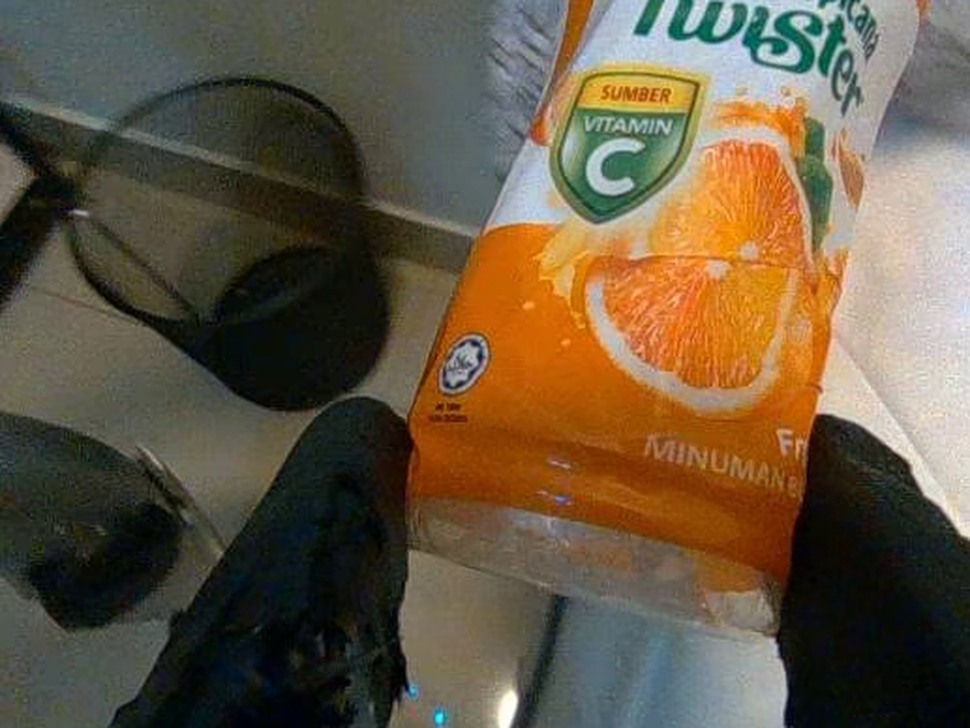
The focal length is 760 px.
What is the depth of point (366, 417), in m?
0.094
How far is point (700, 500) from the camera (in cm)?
8.0
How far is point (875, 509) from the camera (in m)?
0.074
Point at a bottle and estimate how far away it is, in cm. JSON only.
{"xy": [610, 423], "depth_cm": 8.2}
